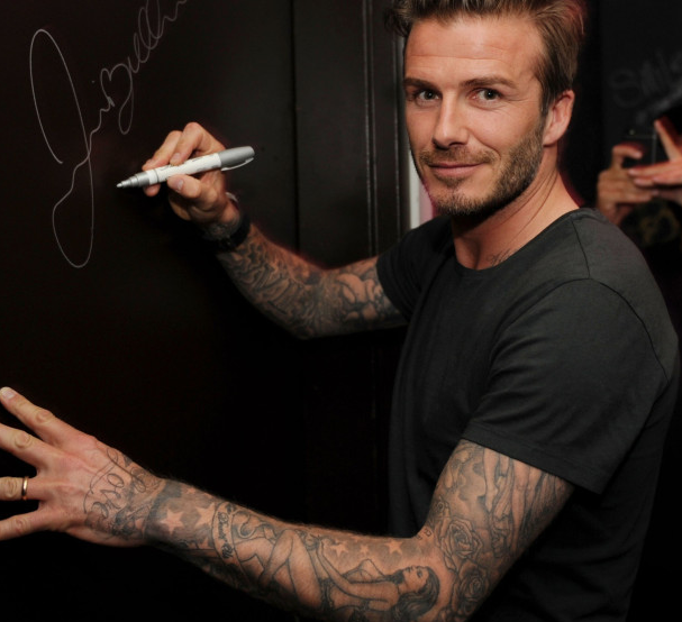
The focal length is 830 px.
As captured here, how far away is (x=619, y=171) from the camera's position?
7.09 ft

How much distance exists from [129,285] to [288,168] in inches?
20.8

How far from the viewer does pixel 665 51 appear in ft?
10.4

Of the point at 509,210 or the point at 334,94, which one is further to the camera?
the point at 334,94

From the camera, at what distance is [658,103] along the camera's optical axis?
3.16 m

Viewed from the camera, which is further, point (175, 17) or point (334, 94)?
point (334, 94)

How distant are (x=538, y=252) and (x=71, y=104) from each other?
57 cm

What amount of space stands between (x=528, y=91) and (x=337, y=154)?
49 cm

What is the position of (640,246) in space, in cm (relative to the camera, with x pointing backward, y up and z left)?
(-287, 22, -103)

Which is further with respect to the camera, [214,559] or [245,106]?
[245,106]

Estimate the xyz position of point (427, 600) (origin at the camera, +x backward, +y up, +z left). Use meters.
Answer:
(-0.84, -0.29, -0.09)

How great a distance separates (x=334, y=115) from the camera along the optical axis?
1.47 meters

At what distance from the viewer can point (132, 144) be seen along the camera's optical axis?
1017mm

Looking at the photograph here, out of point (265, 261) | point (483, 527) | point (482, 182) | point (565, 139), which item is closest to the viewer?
point (483, 527)

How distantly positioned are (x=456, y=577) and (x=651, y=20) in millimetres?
2916

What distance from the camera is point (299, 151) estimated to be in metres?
1.48

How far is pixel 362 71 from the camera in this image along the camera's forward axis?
1446 mm

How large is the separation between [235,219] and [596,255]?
525mm

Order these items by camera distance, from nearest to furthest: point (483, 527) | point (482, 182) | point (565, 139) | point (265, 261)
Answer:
1. point (483, 527)
2. point (482, 182)
3. point (265, 261)
4. point (565, 139)

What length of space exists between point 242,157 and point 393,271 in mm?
363

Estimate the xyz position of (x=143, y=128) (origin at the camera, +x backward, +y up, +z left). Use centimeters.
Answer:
(-104, 23, 25)

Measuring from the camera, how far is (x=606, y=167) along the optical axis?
10.6ft

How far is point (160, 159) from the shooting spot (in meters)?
1.04
